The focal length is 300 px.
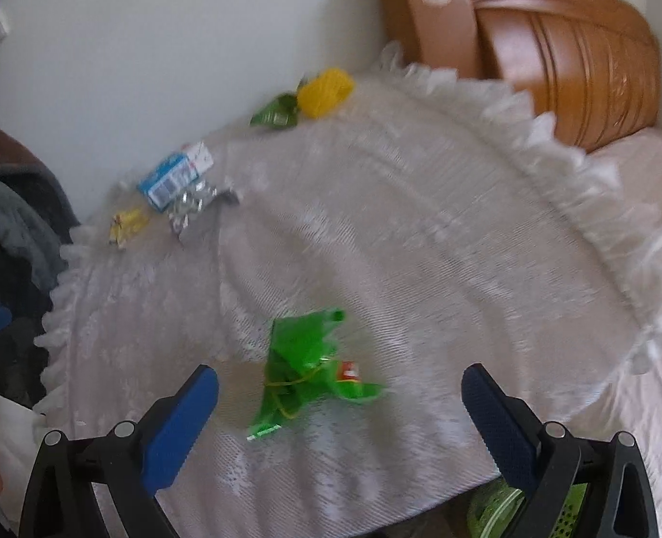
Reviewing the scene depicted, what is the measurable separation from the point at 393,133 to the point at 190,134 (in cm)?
37.6

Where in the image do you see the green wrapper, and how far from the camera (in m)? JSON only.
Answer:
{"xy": [301, 358], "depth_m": 0.138}

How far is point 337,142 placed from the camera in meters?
0.310

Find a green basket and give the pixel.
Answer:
[498, 516]

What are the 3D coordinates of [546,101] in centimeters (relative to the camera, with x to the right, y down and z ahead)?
(44.7, -36.3, 42.3)

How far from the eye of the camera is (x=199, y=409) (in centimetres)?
8.8

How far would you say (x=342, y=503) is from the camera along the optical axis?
0.130 meters

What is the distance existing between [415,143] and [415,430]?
0.260 m

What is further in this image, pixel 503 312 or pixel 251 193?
pixel 251 193

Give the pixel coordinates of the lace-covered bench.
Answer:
(435, 256)

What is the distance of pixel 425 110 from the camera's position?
31.2 cm

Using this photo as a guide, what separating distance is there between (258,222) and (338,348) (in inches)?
5.75

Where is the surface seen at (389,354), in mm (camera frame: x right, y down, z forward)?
(36, 52, 172)

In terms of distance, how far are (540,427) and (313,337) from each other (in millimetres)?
107

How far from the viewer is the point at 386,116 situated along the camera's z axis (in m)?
0.321

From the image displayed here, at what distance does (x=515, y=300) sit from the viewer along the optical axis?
0.544 feet

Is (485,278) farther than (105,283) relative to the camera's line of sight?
No

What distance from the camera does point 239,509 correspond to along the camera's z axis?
5.45 inches

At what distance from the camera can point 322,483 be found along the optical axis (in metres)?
0.140

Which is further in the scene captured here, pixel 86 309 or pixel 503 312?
pixel 86 309
